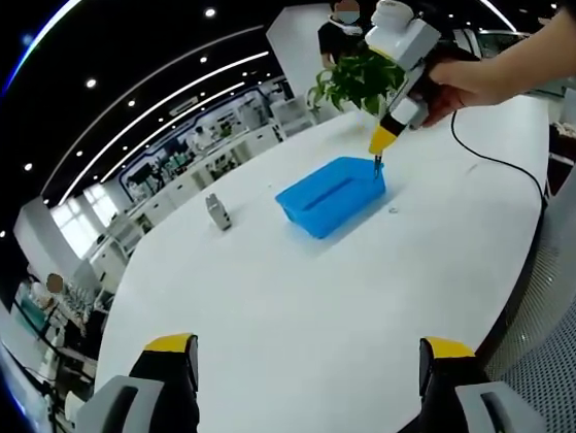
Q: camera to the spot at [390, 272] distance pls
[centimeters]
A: 21.8 centimeters.
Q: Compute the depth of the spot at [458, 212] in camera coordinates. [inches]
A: 9.1 inches.
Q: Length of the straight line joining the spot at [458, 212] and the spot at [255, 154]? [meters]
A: 2.667 meters.
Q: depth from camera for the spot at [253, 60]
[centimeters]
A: 414.7 centimeters.
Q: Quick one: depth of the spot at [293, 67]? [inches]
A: 116.8 inches.
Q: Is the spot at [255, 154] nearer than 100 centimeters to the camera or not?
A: No.
